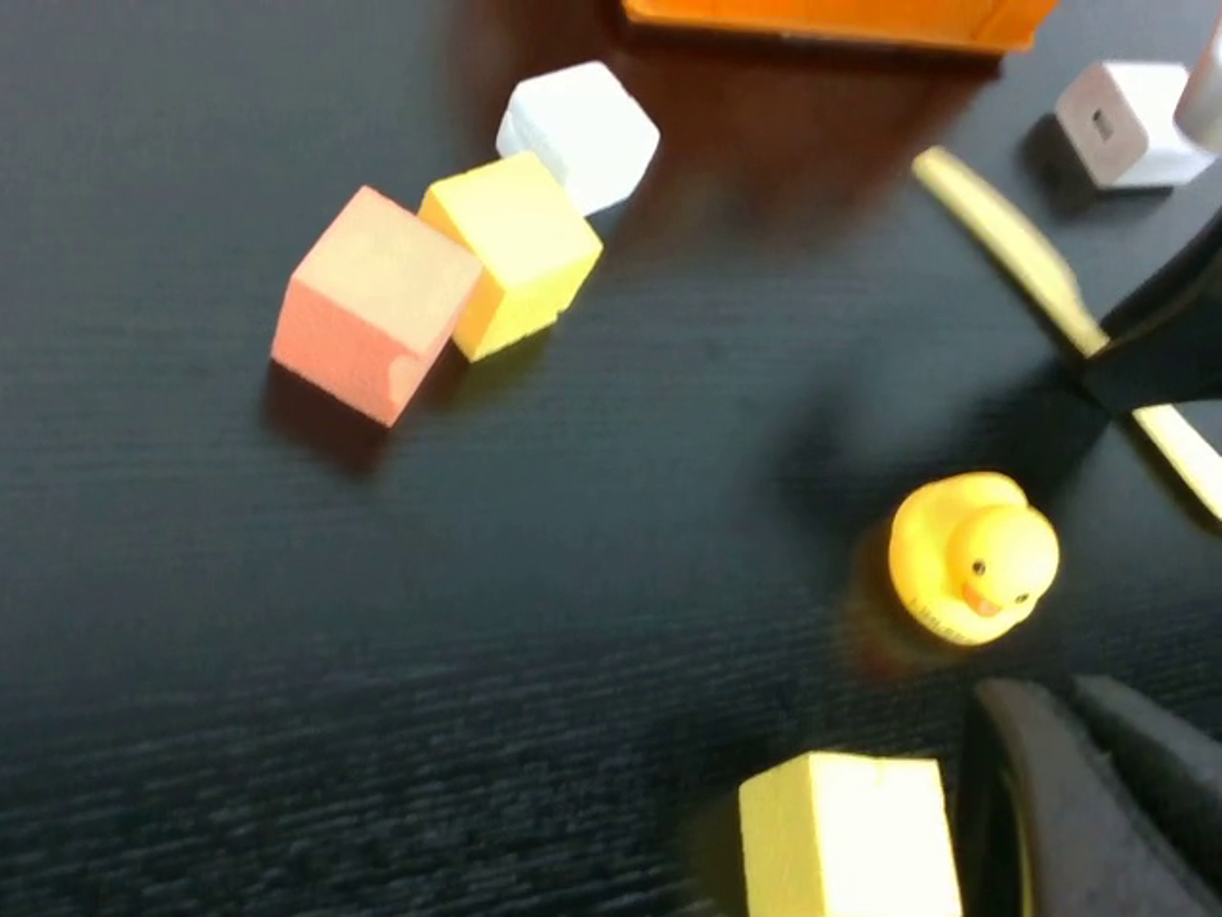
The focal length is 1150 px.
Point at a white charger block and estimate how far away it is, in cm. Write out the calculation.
Pixel: (1127, 119)
Edge pixels: (1110, 62), (1152, 189)
Span in pixels = √((1152 − 1110)² + (189 − 62)²) = 134 px
Physical span ≈ 5.8 cm
Distance = focal length × physical span / span in pixels = 1150 × 5.8 / 134 = 49.8 cm
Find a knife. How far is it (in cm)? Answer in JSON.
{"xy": [1003, 237], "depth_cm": 46.0}
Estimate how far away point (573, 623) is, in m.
0.306
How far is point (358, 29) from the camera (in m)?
0.379
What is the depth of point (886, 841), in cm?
27.2
